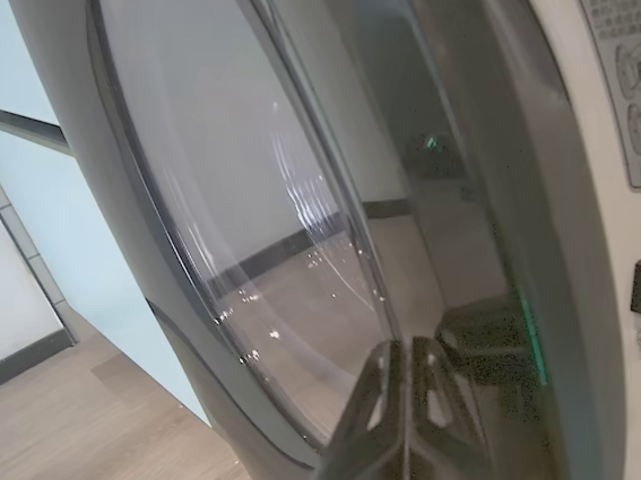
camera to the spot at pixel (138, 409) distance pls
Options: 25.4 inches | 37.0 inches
37.0 inches
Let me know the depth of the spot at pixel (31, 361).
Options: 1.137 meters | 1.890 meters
1.137 meters
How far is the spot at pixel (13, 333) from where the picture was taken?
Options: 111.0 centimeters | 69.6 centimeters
111.0 centimeters
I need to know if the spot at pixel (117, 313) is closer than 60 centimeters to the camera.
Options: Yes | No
No
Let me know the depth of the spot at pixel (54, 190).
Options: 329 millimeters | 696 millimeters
696 millimeters
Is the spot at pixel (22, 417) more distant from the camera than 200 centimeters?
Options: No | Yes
No
